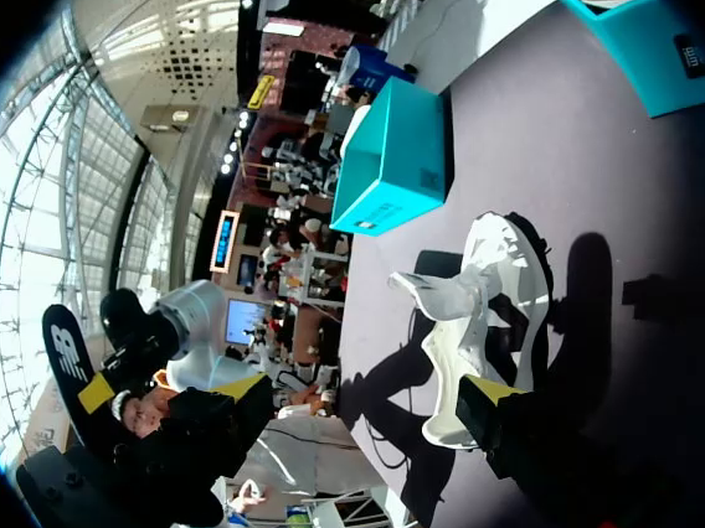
The shoe at (479, 320) vs point (442, 185): is the first one nearer the camera? Reply YES or NO.
YES
I want the one farther from the camera, point (264, 409) or point (510, 324).
point (510, 324)
how far behind point (420, 247), depth-wise, is point (423, 87)?
180.4 cm
Camera-to-point (369, 257) range?
83.9 cm
Tell me the distance from the viewpoint to point (360, 202).
54.7 cm
